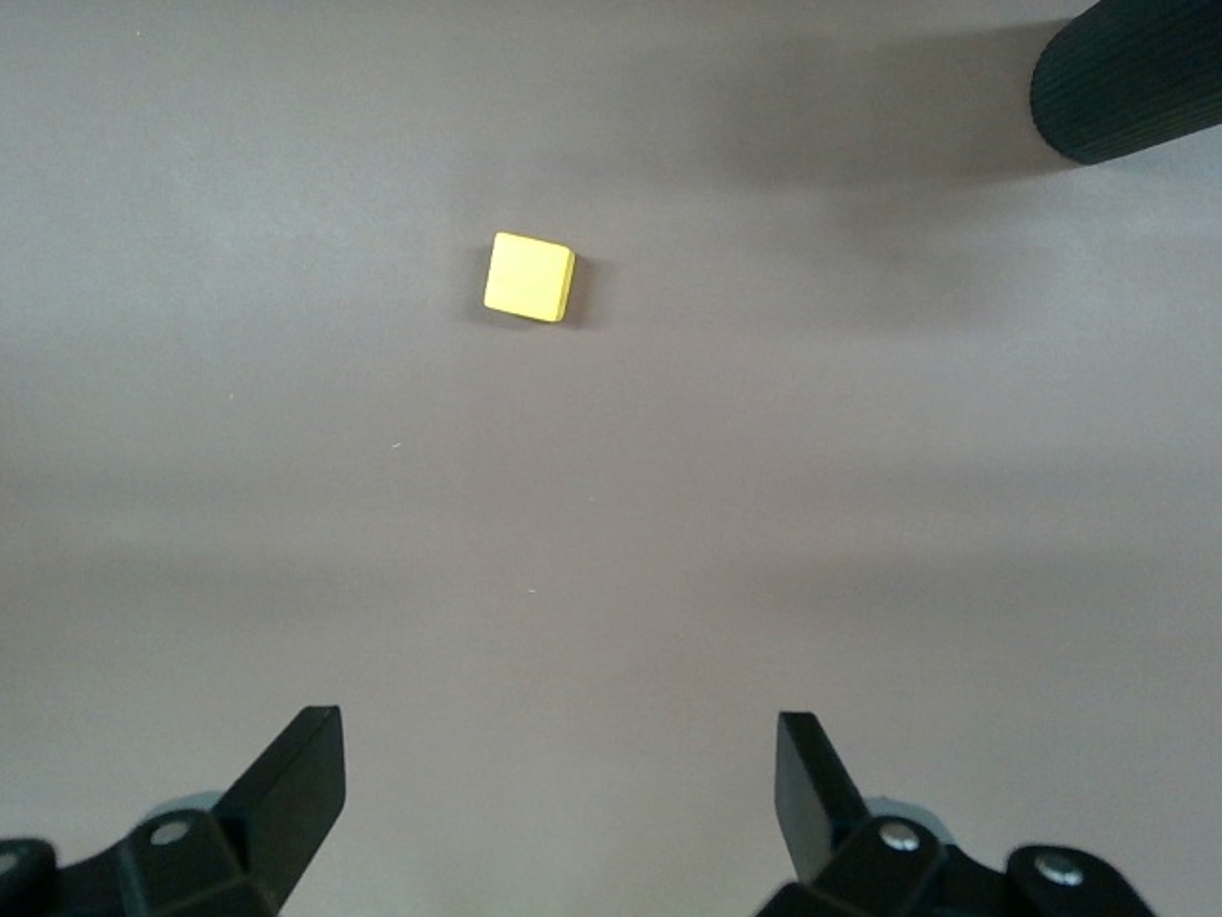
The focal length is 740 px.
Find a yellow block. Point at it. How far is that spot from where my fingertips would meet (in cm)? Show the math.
Where the fingertips would meet: pixel (567, 730), depth ≈ 16.4 cm
Yellow block: pixel (531, 272), depth ≈ 48.6 cm
Ahead = object depth − fingertip depth = 48.6 − 16.4 = 32.2 cm
Right of the fingertips ≈ -4.5 cm
Down from the fingertips ≈ -18.4 cm
Distance = √(ahead² + right² + down²) = √(32.2² + (-4.5)² + (-18.4)²) = 37.4 cm
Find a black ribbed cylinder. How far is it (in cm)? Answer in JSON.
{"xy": [1127, 81], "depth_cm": 40.2}
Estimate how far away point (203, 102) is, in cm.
51.7
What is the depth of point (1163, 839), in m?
0.601
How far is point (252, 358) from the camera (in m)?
0.551
